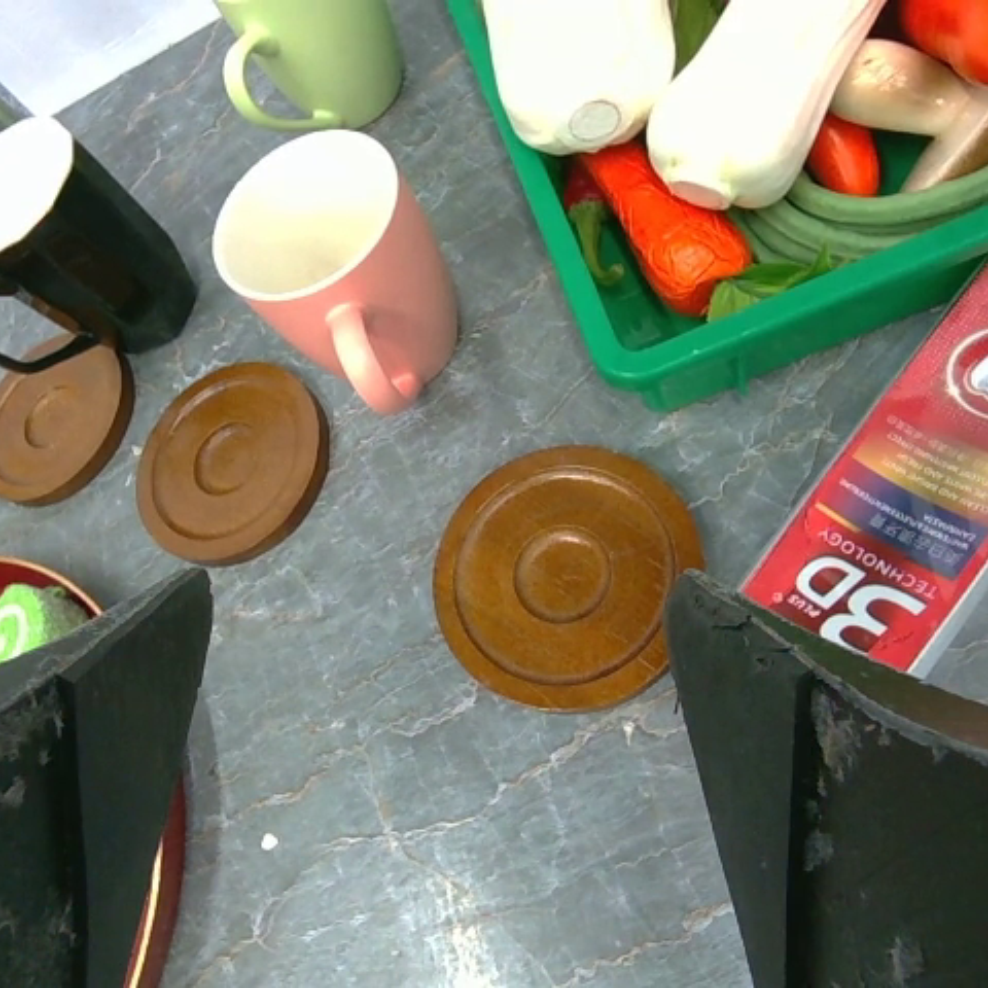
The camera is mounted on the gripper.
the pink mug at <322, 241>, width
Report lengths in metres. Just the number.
0.077
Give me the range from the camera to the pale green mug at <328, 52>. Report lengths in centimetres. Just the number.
42.2
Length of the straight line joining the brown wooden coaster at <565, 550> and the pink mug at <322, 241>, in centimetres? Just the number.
17.1
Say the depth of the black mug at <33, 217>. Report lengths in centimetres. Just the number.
36.8
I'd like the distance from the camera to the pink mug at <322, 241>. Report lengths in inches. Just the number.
14.0
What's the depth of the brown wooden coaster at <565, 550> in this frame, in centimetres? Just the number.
32.9
